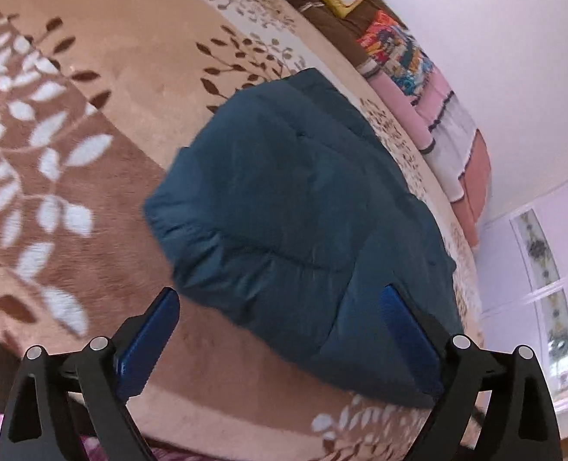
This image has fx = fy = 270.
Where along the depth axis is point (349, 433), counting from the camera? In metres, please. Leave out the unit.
0.223
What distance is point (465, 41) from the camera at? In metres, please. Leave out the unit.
0.931
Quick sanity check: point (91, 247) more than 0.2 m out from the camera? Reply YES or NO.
NO
